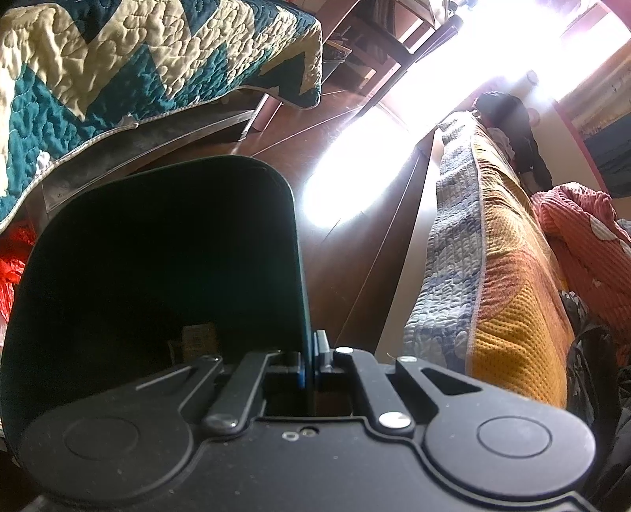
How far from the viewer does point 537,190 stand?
41.05 inches

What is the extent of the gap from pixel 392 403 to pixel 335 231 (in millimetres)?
681

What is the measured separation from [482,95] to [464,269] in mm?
1205

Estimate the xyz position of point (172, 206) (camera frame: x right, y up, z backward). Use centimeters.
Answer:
(-9.1, 4.1, -17.8)

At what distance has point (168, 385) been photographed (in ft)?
0.228

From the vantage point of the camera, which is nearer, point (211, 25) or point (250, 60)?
point (211, 25)

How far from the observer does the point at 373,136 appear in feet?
4.020

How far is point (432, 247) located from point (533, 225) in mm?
231

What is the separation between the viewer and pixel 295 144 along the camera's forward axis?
32.82 inches

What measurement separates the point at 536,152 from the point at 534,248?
3.923 ft

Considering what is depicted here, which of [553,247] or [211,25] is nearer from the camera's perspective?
[211,25]

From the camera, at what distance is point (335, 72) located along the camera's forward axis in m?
1.298

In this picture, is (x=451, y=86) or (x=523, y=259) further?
(x=451, y=86)

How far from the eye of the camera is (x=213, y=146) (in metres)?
0.642

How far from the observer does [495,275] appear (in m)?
0.272

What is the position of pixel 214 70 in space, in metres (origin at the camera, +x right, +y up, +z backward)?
(-0.137, 0.287, -0.338)

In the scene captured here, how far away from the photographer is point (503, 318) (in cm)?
21.7
